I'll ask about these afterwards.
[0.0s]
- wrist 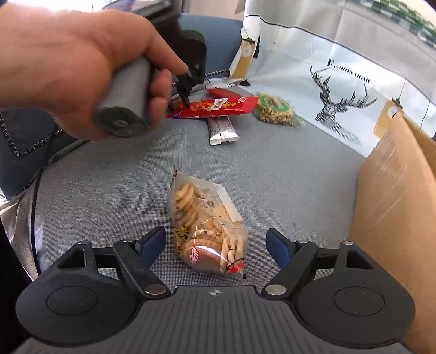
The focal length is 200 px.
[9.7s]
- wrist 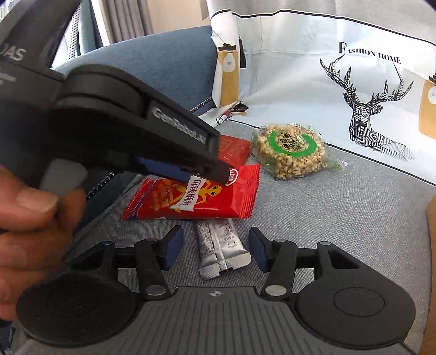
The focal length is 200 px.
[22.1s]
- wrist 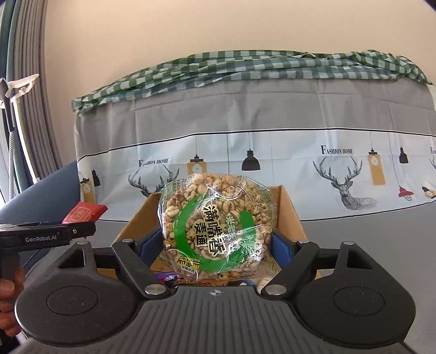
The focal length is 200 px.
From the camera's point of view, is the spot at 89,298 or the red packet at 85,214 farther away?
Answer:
the red packet at 85,214
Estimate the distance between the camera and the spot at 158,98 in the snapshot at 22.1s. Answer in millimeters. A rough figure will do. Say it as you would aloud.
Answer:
six hundred twenty-nine millimetres
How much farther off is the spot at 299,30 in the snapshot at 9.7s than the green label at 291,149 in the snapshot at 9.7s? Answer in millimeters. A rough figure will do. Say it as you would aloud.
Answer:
seventy-five millimetres
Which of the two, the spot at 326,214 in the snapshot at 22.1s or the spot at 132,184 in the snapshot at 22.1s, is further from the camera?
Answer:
the spot at 132,184 in the snapshot at 22.1s
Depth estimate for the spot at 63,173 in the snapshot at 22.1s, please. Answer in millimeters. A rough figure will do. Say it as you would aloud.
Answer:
five hundred seventy-nine millimetres
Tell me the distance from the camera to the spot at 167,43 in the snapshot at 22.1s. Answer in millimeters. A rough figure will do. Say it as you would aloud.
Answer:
six hundred ninety-six millimetres
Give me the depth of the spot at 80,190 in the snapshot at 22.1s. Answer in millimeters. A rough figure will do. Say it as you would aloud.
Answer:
five hundred ninety-four millimetres
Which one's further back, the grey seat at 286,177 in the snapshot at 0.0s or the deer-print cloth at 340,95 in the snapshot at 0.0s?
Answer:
the deer-print cloth
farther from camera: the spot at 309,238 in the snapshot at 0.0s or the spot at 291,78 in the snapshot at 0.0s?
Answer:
the spot at 291,78 in the snapshot at 0.0s
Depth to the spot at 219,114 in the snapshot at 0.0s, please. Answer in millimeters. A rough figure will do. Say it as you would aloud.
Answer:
two hundred eighty-nine millimetres
